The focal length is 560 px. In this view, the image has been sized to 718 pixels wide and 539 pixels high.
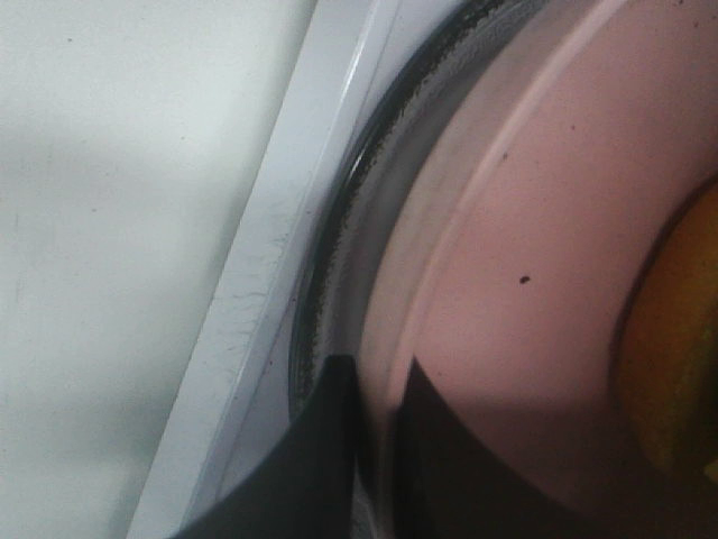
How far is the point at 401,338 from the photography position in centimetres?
9.1

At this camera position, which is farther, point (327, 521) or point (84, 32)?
point (84, 32)

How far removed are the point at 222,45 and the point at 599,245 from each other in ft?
0.356

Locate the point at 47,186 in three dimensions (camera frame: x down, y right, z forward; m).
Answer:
(-0.015, -0.076, 0.137)

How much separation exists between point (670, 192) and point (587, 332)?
0.040 meters

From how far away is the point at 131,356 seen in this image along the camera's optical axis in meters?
0.163

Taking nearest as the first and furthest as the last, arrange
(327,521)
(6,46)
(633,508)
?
(327,521)
(6,46)
(633,508)

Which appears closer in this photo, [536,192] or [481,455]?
[481,455]

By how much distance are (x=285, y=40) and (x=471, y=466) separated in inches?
4.91

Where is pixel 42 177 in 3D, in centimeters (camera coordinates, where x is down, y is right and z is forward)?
(-1.7, -7.6, 13.6)

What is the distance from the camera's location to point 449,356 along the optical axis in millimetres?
124

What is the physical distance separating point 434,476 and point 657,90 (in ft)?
0.314

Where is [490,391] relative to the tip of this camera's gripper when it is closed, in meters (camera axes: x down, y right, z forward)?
(0.002, 0.031, 0.013)

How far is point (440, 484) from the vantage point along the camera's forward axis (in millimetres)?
72

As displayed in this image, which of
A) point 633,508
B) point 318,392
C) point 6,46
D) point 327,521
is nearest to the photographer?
point 327,521

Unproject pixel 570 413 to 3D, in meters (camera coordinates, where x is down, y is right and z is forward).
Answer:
(0.042, 0.054, 0.146)

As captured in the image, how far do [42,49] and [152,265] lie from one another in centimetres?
5.9

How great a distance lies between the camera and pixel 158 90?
0.144m

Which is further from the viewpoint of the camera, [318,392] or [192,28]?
[192,28]

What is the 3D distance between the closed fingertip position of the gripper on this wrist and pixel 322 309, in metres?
0.043

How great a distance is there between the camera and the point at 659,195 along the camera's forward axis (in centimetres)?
13.6

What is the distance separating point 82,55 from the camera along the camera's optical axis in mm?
133

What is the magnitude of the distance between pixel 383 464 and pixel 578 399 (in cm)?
8.3

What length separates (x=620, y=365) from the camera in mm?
149

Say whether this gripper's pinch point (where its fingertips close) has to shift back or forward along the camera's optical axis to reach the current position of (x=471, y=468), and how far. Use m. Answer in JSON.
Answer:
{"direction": "back", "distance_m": 0.044}

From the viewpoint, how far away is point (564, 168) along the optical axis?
121 mm

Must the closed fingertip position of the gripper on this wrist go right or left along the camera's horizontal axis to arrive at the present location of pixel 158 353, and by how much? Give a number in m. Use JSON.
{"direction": "left", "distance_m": 0.060}
